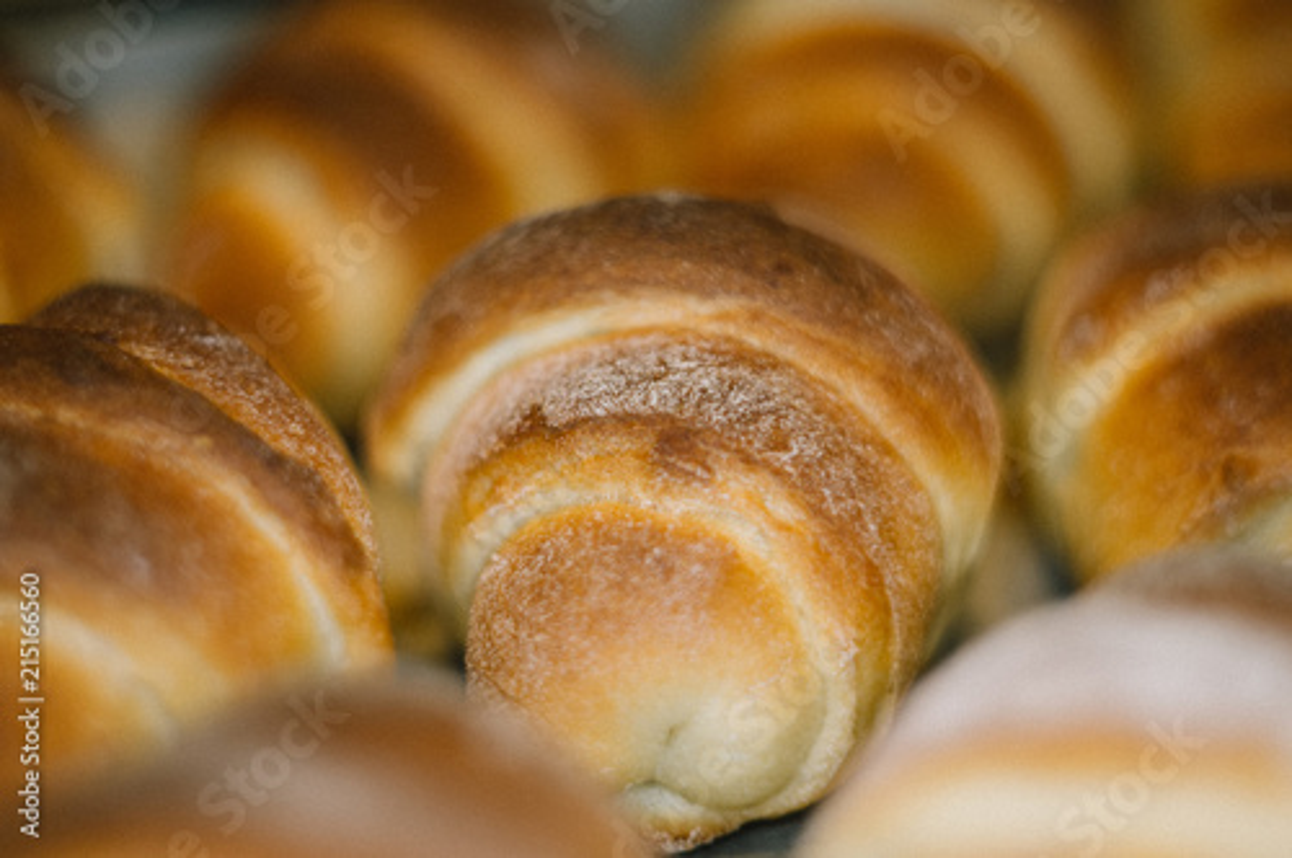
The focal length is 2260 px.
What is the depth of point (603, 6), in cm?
37.4
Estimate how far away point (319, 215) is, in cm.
33.8
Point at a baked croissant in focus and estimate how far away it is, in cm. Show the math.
Location: (686, 494)
Edge pixels: (536, 220), (835, 768)
Span in pixels = √((835 - 536)² + (768 - 220)²) = 624 px
Actual span ≈ 7.5 cm
Distance = focal length × actual span / span in pixels = 2260 × 7.5 / 624 = 27.2 cm
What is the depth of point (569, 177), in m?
0.351
